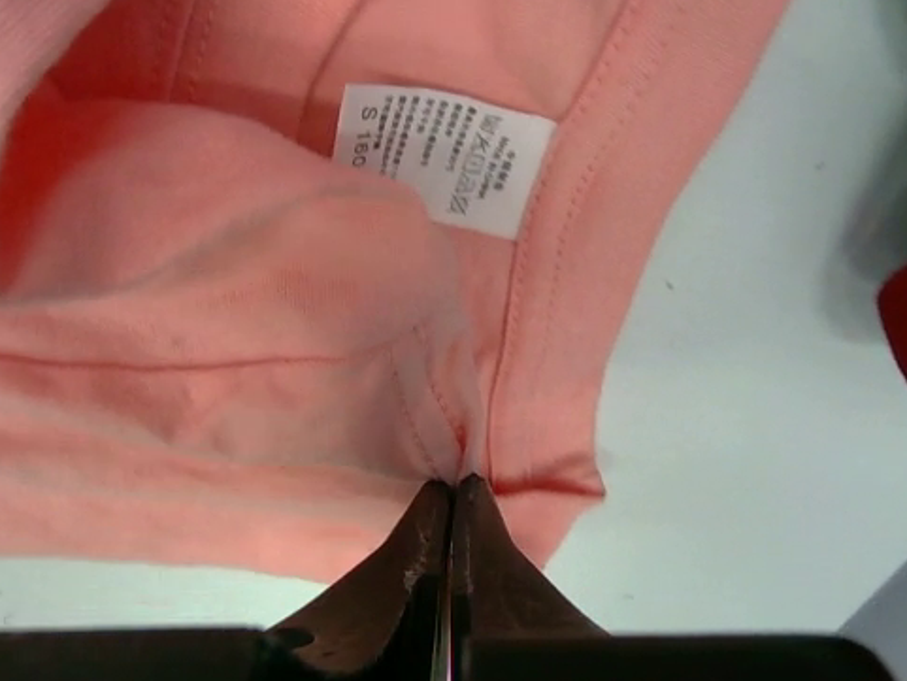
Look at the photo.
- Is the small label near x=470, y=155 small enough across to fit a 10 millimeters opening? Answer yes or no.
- No
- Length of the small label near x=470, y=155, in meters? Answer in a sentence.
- End to end, the small label near x=470, y=155 spans about 0.036 meters.
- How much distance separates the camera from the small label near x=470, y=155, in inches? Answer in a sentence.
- Along the camera's viewing axis, the small label near x=470, y=155 is 5.3 inches out.
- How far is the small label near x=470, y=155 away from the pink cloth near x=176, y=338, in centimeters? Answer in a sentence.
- As the crow flies, the small label near x=470, y=155 to the pink cloth near x=176, y=338 is 6.3 centimeters.
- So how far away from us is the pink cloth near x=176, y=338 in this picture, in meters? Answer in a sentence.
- The distance between the lens and the pink cloth near x=176, y=338 is 0.135 meters.
